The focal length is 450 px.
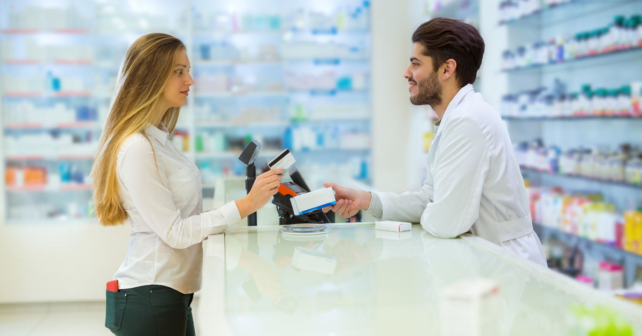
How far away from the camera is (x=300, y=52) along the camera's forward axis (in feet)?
17.6

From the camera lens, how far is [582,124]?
11.6ft

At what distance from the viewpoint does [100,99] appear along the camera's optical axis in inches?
188

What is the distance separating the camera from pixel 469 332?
0.47 m

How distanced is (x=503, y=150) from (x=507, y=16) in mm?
2620

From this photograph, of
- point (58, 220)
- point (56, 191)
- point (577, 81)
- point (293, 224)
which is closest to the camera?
point (293, 224)

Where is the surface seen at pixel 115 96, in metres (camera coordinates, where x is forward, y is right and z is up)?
(1.55, -0.71, 0.25)

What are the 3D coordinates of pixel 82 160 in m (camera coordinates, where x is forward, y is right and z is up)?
(4.84, -2.55, 0.08)

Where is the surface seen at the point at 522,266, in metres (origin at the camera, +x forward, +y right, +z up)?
(1.09, 0.49, -0.24)

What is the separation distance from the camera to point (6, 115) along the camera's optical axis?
4.38 metres

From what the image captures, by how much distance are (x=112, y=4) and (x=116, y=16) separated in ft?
0.48

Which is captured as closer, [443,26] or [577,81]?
[443,26]

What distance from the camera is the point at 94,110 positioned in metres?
4.78

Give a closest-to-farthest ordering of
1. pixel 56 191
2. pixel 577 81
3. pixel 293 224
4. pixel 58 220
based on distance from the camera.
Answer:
pixel 293 224 < pixel 577 81 < pixel 58 220 < pixel 56 191

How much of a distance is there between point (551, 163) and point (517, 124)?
1.62 feet

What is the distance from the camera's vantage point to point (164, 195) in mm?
1472

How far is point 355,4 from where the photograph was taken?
556 cm

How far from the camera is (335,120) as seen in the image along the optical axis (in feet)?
18.4

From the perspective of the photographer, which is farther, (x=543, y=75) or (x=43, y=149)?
(x=43, y=149)

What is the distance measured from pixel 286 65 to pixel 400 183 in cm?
201

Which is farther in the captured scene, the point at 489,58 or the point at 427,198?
the point at 489,58

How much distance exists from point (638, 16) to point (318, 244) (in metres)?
2.55

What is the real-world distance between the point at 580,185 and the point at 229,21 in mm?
3972
